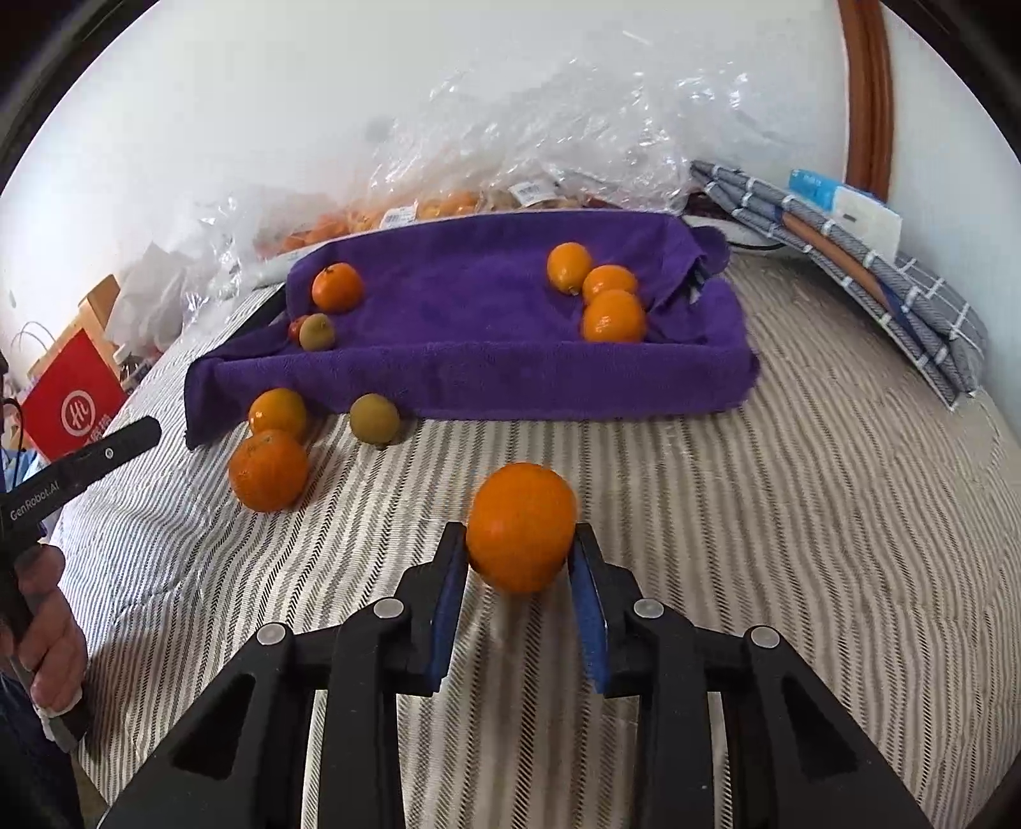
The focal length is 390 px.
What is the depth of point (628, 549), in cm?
13.4
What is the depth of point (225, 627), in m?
0.121
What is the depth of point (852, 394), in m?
0.167
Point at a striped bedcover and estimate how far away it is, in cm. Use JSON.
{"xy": [849, 513], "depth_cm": 12.3}
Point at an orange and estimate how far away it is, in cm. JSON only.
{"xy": [522, 513], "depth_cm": 10.3}
